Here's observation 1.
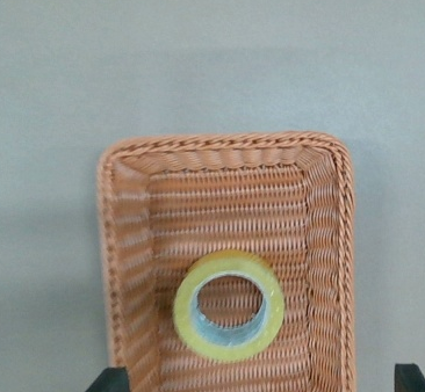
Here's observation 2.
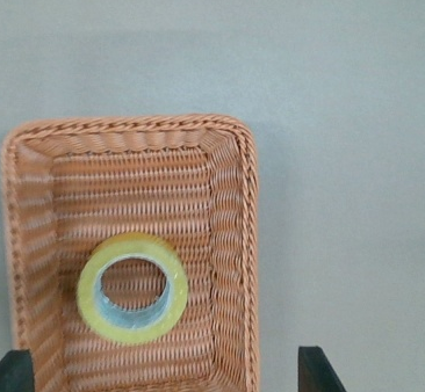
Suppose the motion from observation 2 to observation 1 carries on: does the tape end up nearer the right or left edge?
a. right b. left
a.
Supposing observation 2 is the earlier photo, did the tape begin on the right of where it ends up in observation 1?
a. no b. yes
a.
